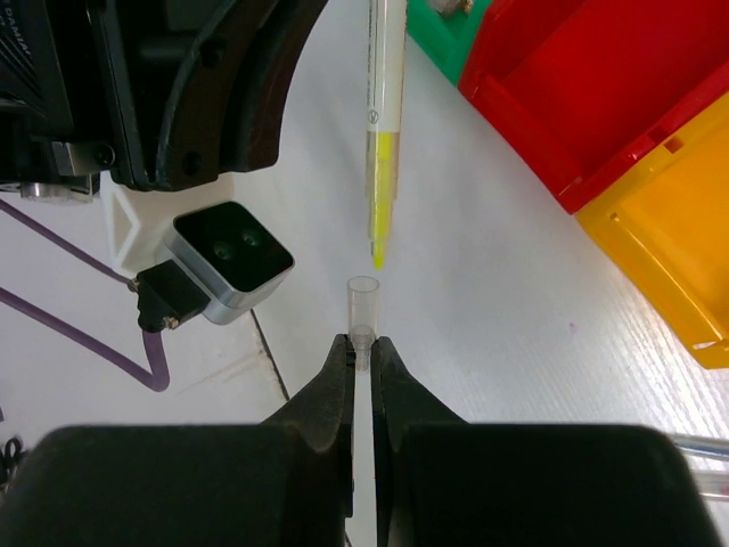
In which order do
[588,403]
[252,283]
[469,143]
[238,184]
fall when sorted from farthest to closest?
1. [238,184]
2. [469,143]
3. [588,403]
4. [252,283]

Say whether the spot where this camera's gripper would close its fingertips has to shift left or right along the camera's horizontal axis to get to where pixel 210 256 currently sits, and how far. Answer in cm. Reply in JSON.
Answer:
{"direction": "left", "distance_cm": 5.8}

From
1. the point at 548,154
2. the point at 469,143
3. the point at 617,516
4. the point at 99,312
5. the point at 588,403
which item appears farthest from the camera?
the point at 99,312

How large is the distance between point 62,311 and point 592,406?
0.62m

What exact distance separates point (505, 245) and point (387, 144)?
0.23 metres

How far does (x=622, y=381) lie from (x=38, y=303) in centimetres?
69.1

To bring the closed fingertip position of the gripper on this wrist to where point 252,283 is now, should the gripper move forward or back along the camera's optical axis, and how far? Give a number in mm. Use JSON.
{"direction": "forward", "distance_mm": 24}

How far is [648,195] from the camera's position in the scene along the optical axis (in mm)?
286

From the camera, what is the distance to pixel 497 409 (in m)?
0.34

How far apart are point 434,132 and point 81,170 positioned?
10.88 inches

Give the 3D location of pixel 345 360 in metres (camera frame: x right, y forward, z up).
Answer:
(-0.006, 0.118, -0.022)

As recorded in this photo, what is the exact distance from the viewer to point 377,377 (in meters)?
0.10

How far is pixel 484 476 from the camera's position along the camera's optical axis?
3.2 cm

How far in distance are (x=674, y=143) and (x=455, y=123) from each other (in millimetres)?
162

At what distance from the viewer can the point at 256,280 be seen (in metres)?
0.17

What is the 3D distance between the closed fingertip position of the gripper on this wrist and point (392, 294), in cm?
23.0

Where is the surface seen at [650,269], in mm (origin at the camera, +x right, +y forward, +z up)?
(163, 258, 4)

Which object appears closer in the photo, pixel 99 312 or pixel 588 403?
pixel 588 403

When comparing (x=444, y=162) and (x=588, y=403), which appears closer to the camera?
(x=588, y=403)

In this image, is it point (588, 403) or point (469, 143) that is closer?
point (588, 403)

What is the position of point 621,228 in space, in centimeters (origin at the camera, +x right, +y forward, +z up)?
(14.6, 25.9, 2.8)

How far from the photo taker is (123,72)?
11.9cm

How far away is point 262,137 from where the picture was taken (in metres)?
0.16

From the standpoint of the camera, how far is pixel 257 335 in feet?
1.44

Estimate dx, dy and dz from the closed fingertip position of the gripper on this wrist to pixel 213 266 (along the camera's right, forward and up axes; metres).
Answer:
(-0.056, 0.016, 0.027)

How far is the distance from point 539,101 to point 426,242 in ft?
0.43

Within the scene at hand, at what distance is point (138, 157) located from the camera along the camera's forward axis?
0.13 metres
